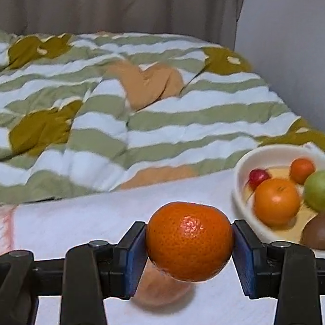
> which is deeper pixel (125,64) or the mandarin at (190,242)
pixel (125,64)
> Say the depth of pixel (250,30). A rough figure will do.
54 inches
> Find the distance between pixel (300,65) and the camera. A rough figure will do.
45 inches
